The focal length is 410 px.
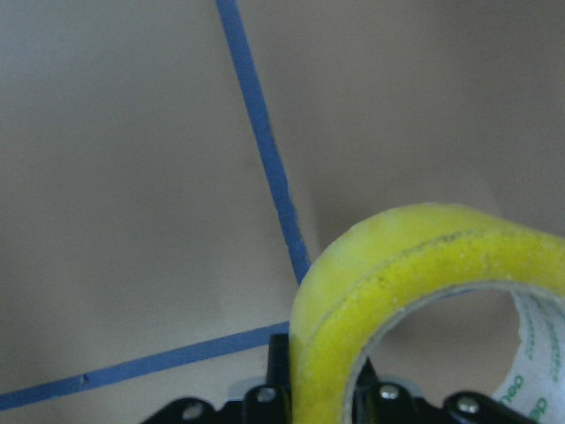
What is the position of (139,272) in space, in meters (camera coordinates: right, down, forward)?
(-0.080, 0.034, 0.221)

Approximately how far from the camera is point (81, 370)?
230mm

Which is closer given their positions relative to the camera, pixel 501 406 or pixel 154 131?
pixel 501 406

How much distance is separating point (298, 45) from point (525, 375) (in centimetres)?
17.8

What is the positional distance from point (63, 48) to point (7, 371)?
0.602 feet

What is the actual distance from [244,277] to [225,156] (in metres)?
0.065

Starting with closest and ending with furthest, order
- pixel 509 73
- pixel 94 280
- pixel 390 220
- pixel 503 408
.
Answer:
pixel 503 408 < pixel 390 220 < pixel 509 73 < pixel 94 280

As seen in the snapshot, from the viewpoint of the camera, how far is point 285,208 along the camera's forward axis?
0.213 m

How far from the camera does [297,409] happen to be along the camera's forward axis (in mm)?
121

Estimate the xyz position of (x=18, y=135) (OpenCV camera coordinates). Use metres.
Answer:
(-0.143, -0.039, 0.216)

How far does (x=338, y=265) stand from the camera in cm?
13.2

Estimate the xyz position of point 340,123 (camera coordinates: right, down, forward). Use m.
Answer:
(0.026, -0.043, 0.206)

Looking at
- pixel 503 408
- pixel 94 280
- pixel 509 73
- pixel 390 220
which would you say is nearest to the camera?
pixel 503 408

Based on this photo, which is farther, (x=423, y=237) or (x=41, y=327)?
(x=41, y=327)

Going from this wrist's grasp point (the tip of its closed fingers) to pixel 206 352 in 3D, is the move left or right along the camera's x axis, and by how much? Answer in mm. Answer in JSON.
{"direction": "left", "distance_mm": 56}

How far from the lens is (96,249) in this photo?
0.221 m

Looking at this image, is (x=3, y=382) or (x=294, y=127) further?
(x=3, y=382)

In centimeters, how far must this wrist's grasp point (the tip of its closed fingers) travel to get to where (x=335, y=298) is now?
5.4

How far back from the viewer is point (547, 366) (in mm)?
150

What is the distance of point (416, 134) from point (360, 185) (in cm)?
3.7

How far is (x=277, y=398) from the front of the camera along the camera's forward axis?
0.364 feet

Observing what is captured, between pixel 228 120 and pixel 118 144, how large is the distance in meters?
0.059

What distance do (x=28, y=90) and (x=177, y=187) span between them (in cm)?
9.3

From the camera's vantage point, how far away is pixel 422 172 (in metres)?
0.207

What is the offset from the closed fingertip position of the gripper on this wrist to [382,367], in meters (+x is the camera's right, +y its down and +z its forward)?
(0.040, 0.025, 0.059)

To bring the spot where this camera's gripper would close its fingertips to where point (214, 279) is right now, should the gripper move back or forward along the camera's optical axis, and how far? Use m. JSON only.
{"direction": "forward", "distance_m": 0.059}

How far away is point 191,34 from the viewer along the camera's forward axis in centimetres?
20.5
